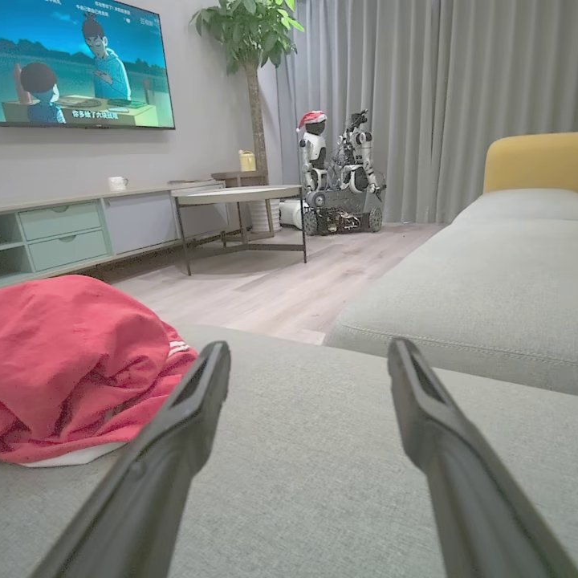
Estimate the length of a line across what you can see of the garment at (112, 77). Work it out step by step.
Physical size ~ 27.5 cm
Opposite edges: (112, 50), (112, 98)
Apparent size = 98 - 50 = 48 px
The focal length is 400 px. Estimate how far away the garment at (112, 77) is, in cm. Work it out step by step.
Distance from the camera = focal length * physical size / apparent size = 400 * 27.5 / 48 = 229.2 cm
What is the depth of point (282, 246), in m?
2.54
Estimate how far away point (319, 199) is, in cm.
336.0
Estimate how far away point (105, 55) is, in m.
2.26
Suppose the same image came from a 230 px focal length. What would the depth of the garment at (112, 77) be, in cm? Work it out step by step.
Distance from the camera = focal length * physical size / apparent size = 230 * 27.5 / 48 = 131.8 cm
